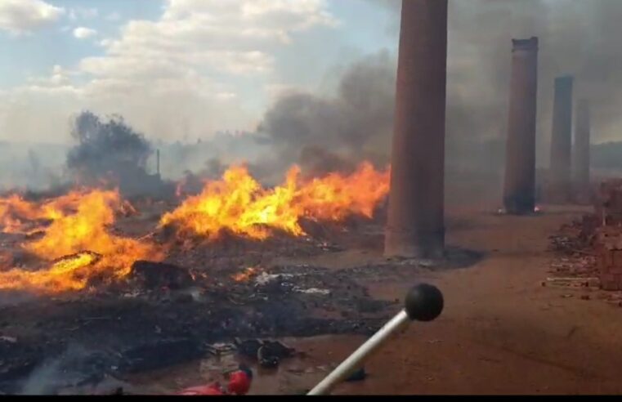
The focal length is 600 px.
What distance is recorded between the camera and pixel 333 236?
60.6ft

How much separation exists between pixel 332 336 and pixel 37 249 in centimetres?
758

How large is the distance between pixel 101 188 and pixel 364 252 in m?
16.4

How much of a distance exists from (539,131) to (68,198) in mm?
27060

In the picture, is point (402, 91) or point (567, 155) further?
point (567, 155)

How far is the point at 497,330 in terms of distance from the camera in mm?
8664

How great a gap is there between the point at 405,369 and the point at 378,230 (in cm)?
1372

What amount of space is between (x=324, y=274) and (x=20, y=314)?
236 inches

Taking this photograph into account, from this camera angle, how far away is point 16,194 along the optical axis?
2430 centimetres

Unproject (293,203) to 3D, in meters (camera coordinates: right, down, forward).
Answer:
(-0.56, 0.06, 18.64)

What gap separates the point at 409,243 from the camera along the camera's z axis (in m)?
14.5

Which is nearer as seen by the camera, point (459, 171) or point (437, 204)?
point (437, 204)

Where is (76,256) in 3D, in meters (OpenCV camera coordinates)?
(-4.33, 1.03, 10.98)

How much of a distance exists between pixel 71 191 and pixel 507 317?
2099 cm

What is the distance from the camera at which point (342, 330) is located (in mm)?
8516

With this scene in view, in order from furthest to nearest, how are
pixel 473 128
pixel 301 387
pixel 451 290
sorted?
pixel 473 128
pixel 451 290
pixel 301 387

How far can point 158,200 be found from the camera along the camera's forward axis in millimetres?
25969

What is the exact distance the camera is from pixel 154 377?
6691mm

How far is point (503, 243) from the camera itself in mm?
18062

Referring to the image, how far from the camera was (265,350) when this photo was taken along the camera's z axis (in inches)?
285

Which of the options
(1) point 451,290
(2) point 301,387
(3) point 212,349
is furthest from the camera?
(1) point 451,290

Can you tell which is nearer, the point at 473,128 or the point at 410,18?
the point at 410,18

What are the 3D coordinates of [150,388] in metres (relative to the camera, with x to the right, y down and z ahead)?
(-1.71, 2.01, 6.36)
